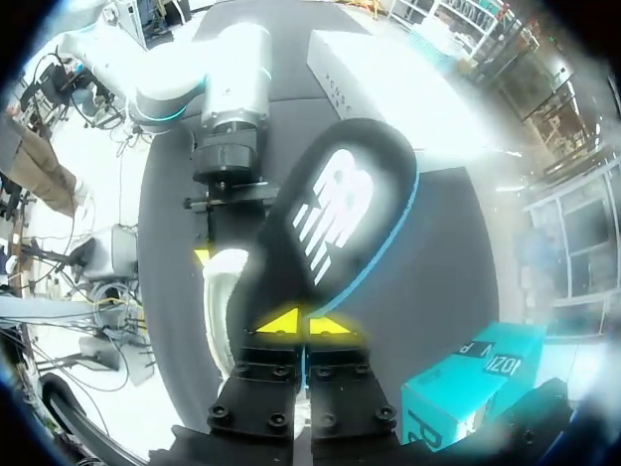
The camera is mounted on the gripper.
<question>is the surface at (457, 99) closer than 0.17 m to the camera
True or false?</question>
<answer>false</answer>
<question>Kindly provide the distance between the surface at (279, 324) and the surface at (457, 99). Use a full sentence.</question>
<answer>Going straight from the surface at (279, 324) to the surface at (457, 99) covers 0.544 m.</answer>
<question>Length of the straight line joining the surface at (299, 80) and the surface at (465, 333)? Use a full sentence.</question>
<answer>distance from the surface at (299, 80) to the surface at (465, 333) is roughly 0.646 m</answer>
<question>Is the surface at (402, 353) further away from the camera than the surface at (279, 324)? True or false?</question>
<answer>true</answer>
<question>From the camera's point of view, is the surface at (299, 80) or the surface at (465, 333) farther away? Use a full sentence.</question>
<answer>From the camera's viewpoint, the farther of the surface at (465, 333) and the surface at (299, 80) is the surface at (299, 80).</answer>
<question>The surface at (209, 157) is it farther from camera than the surface at (287, 142)? True or false?</question>
<answer>false</answer>
<question>distance from the surface at (402, 353) to the surface at (209, 157)? Use a full sentence.</question>
<answer>From the surface at (402, 353) to the surface at (209, 157) it is 0.384 m.</answer>
